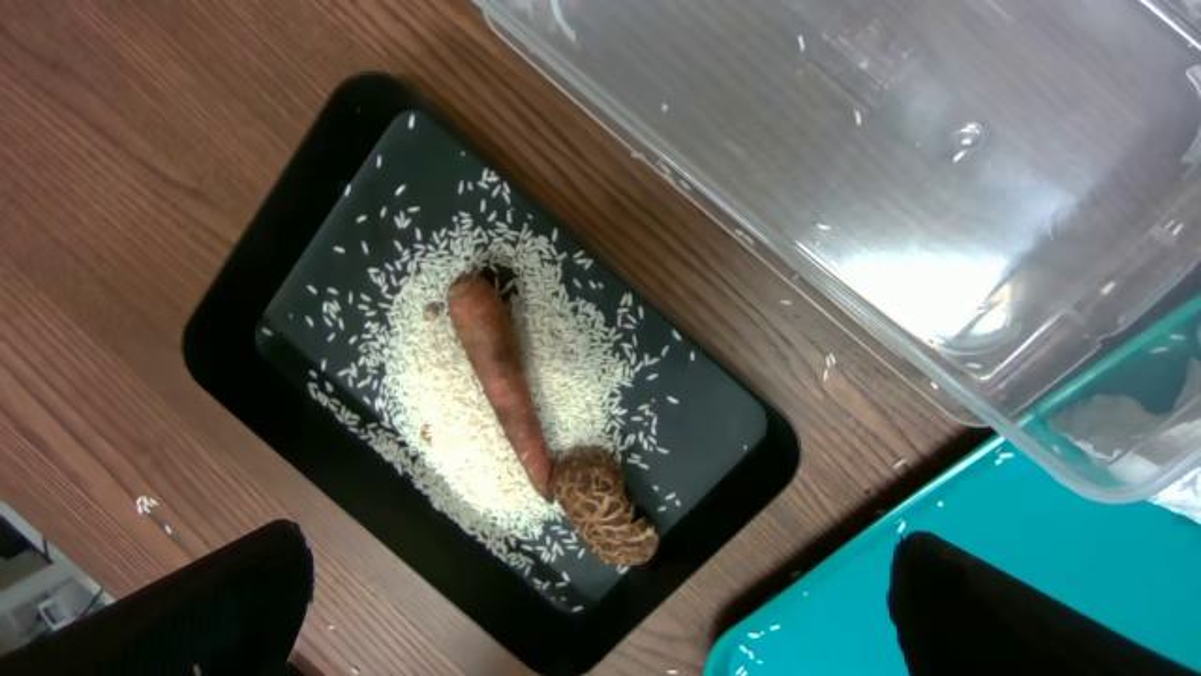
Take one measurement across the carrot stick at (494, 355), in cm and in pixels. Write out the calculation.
Real size ≈ 12.1 cm
Endpoints: (463, 277), (550, 495)
Size in pixels = √((550 − 463)² + (495 − 277)²) = 235 px
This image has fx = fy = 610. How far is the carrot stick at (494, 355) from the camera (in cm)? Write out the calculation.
Distance from the camera = focal length × real size ÷ size in pixels = 610 × 12.1 ÷ 235 = 31.4 cm
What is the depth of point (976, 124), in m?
0.267
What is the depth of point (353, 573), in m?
0.366
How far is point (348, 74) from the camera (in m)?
0.306
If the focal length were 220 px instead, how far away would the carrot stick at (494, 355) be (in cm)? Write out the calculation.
Distance from the camera = focal length × real size ÷ size in pixels = 220 × 12.1 ÷ 235 = 11.3 cm
